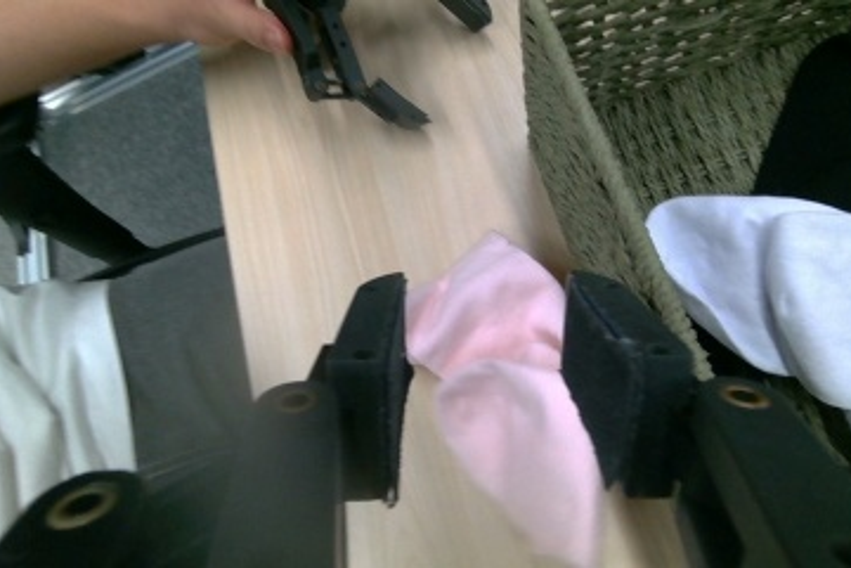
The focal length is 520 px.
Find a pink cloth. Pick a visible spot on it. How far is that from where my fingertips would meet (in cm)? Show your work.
Where the fingertips would meet: pixel (481, 313), depth: about 11.2 cm
Pink cloth: pixel (485, 313), depth: about 26.6 cm
Ahead = object depth - fingertip depth = 26.6 - 11.2 = 15.4 cm
Right of the fingertips: about 1.4 cm
Down from the fingertips: about 0.9 cm
Distance = sqrt(ahead^2 + right^2 + down^2) = sqrt(15.4^2 + 1.4^2 + 0.9^2) = 15.5 cm
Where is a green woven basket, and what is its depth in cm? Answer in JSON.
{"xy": [660, 76], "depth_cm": 28.0}
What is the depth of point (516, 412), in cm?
24.8
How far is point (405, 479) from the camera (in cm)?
27.5
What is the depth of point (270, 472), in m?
0.058
